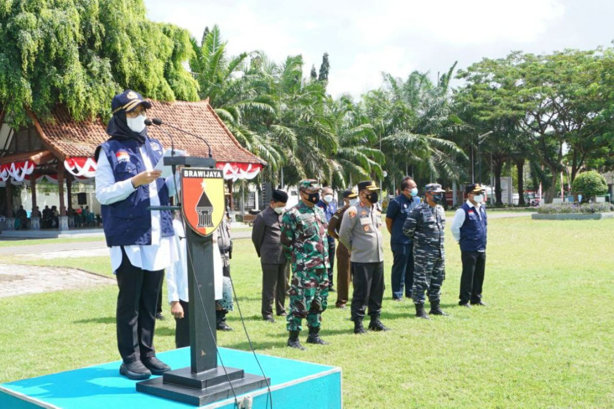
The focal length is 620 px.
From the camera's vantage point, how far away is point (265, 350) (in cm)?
655

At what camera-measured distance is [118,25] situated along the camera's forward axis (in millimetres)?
25750

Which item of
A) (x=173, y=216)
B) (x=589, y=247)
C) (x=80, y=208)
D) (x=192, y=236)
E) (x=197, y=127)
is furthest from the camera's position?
(x=80, y=208)

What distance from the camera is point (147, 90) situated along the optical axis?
27375 millimetres

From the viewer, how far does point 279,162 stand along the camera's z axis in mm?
32594

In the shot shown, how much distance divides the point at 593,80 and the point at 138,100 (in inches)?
1820

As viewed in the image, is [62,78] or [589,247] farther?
[62,78]

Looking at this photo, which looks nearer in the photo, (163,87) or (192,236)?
(192,236)

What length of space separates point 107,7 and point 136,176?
24.5 metres

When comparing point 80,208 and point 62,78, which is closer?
point 62,78

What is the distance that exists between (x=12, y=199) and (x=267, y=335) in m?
28.7

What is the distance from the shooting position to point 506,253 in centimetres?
1612

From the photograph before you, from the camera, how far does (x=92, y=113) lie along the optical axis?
83.9ft

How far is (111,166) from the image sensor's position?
397cm

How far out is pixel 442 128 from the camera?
4909 centimetres

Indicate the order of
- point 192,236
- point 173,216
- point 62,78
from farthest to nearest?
point 62,78, point 173,216, point 192,236

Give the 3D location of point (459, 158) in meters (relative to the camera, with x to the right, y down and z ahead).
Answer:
(12.62, -3.79, 51.53)

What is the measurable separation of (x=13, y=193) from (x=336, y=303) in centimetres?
3309

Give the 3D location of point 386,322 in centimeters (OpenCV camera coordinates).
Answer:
(102, 151, 801)

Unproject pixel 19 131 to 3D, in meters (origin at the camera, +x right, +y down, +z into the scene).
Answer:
(-12.64, -3.23, 27.42)

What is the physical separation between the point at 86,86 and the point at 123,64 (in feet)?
6.28

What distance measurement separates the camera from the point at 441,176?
4859 centimetres

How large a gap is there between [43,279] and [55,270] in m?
1.31
